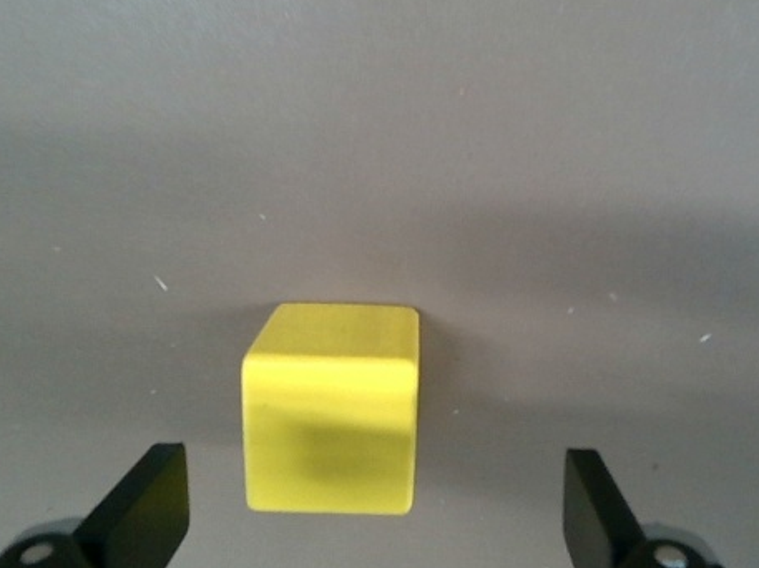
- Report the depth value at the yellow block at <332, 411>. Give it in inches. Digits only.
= 7.2
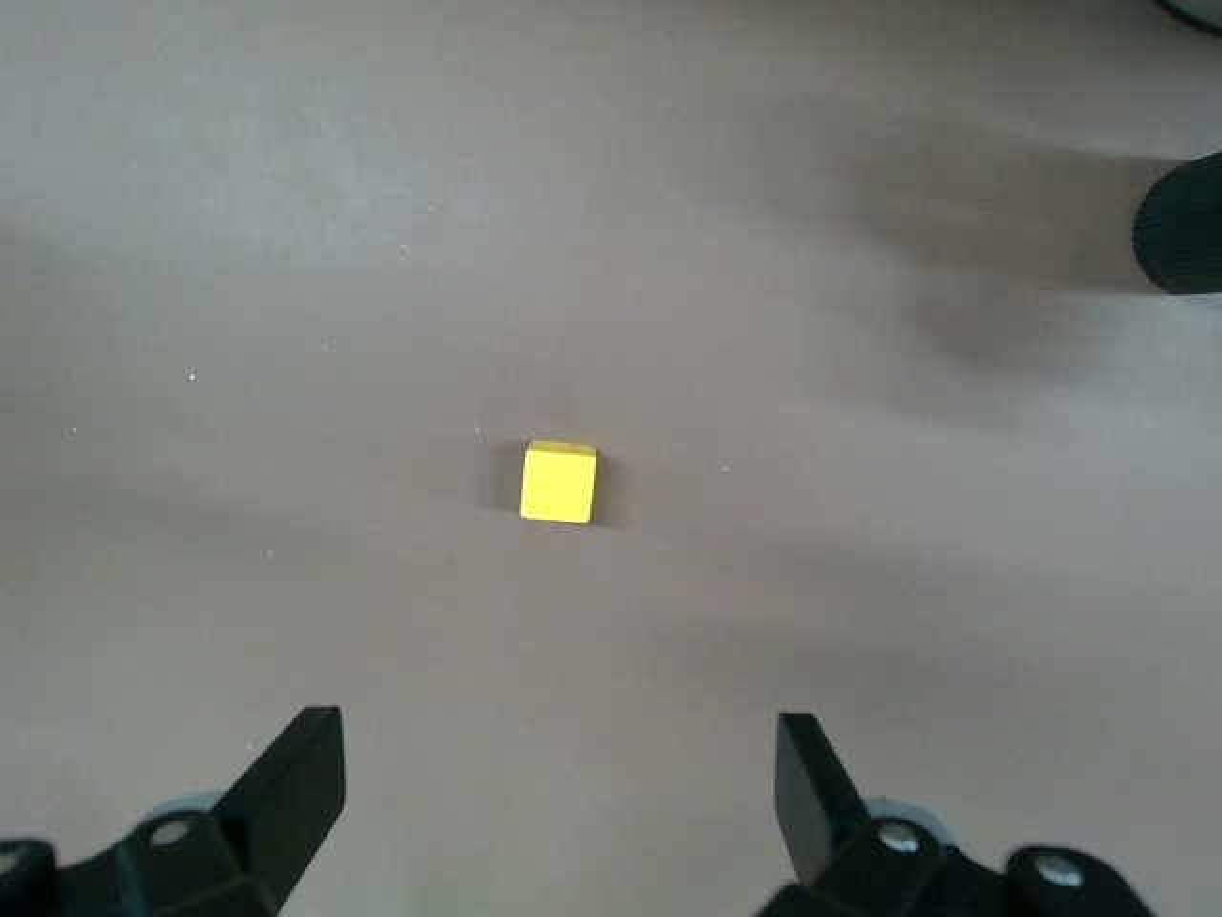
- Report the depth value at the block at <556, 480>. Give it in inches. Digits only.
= 20.6
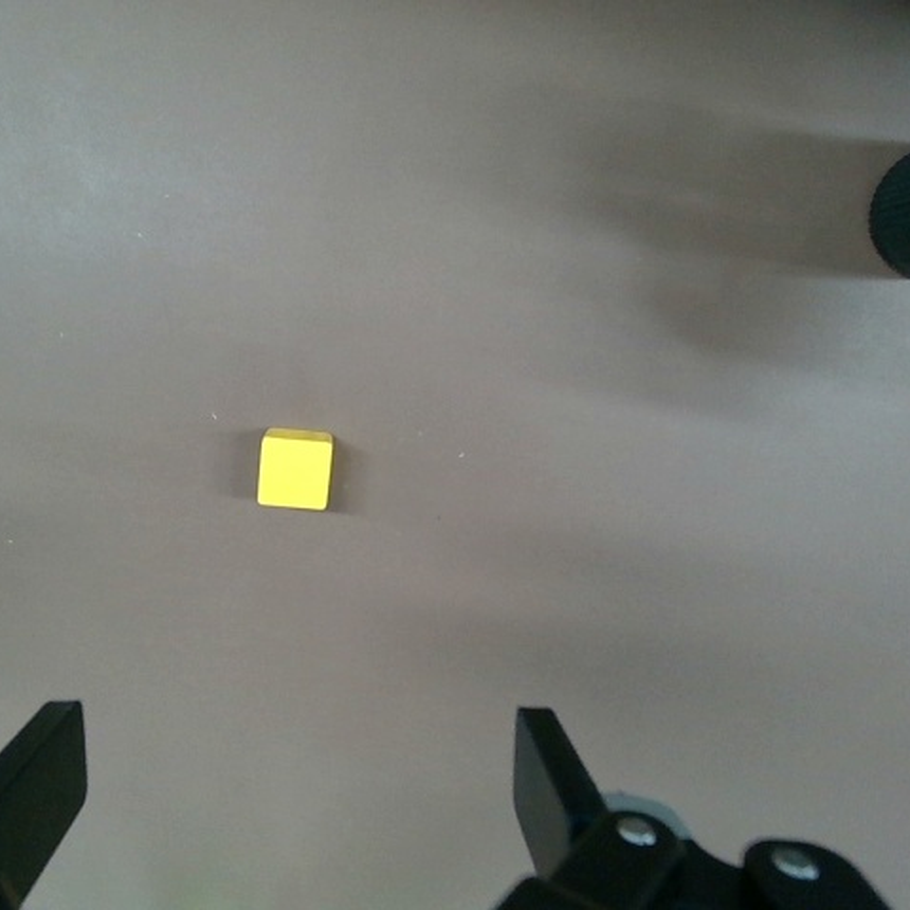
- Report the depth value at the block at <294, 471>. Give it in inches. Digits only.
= 20.6
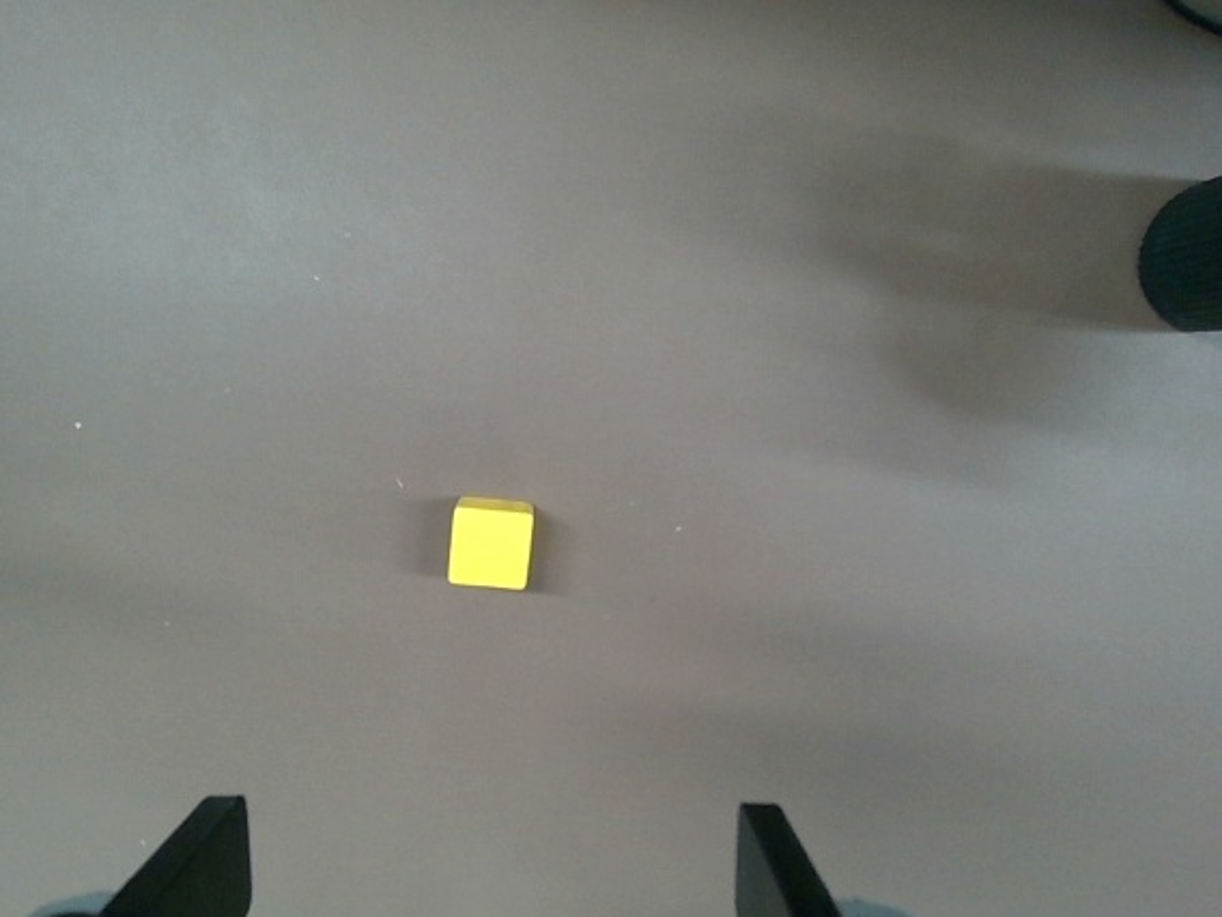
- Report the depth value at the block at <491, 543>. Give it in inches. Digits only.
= 20.6
